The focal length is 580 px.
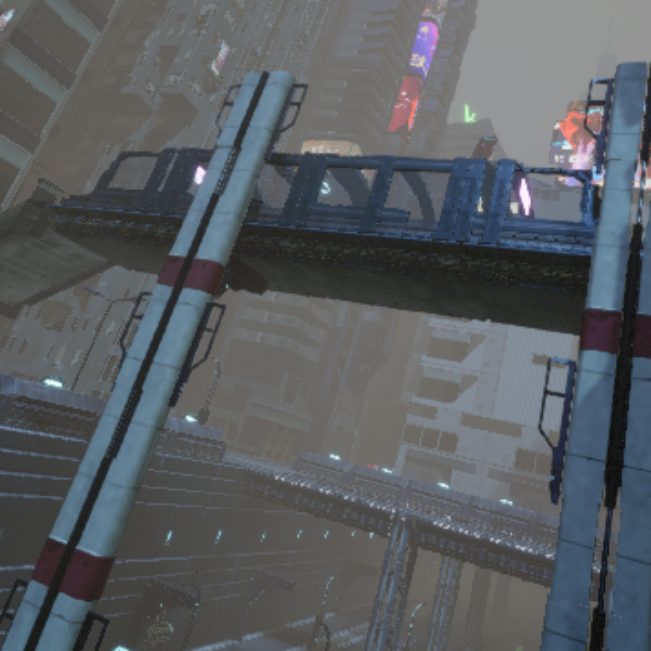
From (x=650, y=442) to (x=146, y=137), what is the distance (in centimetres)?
5839

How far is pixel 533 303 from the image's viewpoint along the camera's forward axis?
18100mm

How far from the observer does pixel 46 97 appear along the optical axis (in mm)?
46326

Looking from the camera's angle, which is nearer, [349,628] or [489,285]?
[489,285]

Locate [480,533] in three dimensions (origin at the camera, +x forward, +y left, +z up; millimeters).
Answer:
(38504, -10108, -12938)

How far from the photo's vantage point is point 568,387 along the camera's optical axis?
1428 cm

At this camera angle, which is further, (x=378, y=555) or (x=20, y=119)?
(x=378, y=555)

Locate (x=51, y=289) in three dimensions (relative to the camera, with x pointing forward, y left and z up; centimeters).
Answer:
(3225, 1367, 218)

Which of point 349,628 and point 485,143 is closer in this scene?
point 485,143

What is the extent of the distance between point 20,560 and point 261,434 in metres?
44.3

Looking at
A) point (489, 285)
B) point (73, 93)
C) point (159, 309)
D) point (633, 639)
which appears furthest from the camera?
point (73, 93)

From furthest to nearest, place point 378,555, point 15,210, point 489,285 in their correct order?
point 378,555, point 15,210, point 489,285

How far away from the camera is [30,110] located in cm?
4556

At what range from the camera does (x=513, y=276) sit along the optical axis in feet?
55.9

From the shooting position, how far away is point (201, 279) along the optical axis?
66.1 ft

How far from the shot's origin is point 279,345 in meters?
79.2

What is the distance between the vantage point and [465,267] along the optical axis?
697 inches

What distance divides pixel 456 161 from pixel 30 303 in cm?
2513

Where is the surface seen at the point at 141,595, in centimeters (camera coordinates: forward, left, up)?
(4052, 1068, -1588)

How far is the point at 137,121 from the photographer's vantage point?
6169cm

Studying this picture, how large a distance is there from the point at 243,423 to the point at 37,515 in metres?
43.7

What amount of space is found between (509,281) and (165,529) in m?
32.0

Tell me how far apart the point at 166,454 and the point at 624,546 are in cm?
3193
